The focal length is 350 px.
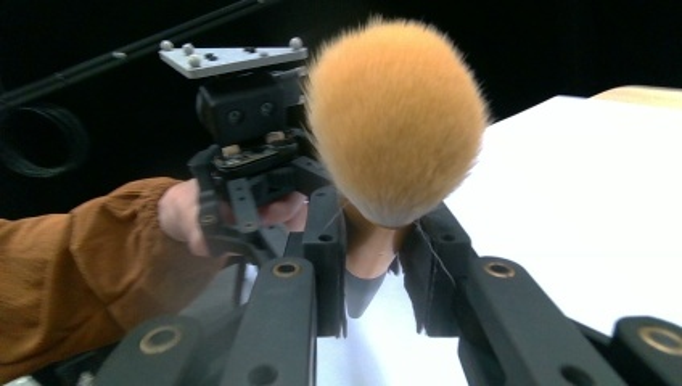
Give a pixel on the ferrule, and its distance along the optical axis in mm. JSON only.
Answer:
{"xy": [370, 248], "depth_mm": 96}

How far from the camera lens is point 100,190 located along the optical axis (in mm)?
1037

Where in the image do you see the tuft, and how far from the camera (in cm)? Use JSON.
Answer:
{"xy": [398, 121], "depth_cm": 5.7}

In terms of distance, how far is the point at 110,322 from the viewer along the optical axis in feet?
0.98

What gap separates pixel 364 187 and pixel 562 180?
35.0 centimetres

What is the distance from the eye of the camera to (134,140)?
39.44 inches

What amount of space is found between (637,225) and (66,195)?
1.28 metres

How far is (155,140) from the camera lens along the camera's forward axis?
1.01 meters

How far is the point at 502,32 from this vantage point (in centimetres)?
98.7

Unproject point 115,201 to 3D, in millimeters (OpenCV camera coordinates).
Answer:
(-182, 7, 280)

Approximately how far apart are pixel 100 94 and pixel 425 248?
3.677 ft

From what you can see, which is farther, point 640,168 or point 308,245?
point 640,168

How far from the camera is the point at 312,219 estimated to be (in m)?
0.09

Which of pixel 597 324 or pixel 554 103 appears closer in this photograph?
pixel 597 324

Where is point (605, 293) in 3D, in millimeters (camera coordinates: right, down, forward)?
(172, 65, 224)

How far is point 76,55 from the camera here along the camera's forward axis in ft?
2.93

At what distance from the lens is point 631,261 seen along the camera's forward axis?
0.780ft

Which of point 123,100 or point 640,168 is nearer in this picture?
point 640,168

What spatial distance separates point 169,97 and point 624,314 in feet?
3.48
